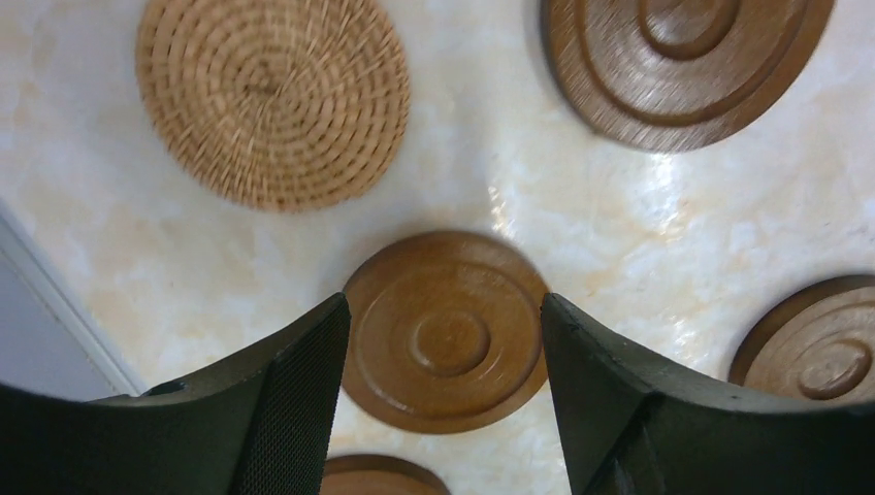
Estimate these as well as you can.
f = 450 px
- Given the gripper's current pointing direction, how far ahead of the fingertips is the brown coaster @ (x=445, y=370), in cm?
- 1.4 centimeters.
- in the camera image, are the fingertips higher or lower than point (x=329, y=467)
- Higher.
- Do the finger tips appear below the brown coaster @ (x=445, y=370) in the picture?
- No.
